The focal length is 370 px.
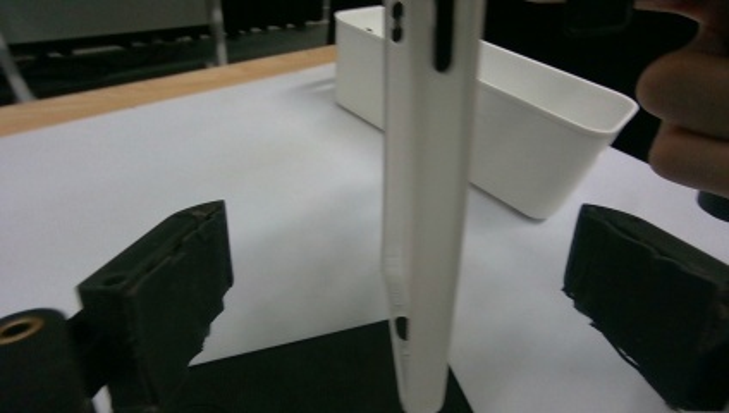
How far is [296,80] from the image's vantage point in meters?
0.47

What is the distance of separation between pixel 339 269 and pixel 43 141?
281mm

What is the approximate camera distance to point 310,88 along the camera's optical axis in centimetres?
45.6

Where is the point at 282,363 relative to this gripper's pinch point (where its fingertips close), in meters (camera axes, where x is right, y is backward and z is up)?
(-0.052, -0.079, -0.073)

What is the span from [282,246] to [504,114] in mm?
197

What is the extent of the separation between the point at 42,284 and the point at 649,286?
0.29 m

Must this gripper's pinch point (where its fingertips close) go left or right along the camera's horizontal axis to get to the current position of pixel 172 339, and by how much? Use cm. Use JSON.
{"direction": "left", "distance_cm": 4.7}

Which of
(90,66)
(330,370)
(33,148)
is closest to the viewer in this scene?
(330,370)

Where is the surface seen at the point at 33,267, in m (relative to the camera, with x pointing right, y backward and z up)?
(-0.202, -0.226, -0.037)

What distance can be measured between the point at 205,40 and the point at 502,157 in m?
2.24

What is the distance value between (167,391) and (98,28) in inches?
70.44

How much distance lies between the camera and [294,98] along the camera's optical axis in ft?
1.41

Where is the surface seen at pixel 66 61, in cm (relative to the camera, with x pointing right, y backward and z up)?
(-138.1, -171.3, 67.6)

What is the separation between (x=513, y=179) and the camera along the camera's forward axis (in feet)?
1.03

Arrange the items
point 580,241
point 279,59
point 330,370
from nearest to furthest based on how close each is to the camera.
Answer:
point 580,241, point 330,370, point 279,59

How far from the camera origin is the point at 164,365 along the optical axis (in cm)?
6.9

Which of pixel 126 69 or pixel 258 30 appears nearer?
pixel 126 69

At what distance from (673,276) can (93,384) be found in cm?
10.0

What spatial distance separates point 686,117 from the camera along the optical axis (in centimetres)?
11.2

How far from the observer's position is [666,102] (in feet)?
0.37

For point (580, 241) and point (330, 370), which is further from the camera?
point (330, 370)

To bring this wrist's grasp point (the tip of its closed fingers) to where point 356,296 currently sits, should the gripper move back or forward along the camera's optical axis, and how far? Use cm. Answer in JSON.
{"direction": "forward", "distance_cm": 12.9}

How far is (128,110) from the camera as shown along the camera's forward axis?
0.37m

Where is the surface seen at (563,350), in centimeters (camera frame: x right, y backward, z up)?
(12.5, -23.4, -9.0)

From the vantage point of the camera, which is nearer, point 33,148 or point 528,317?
point 528,317

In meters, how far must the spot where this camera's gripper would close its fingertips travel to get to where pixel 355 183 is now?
0.22

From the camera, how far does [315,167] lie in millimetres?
339
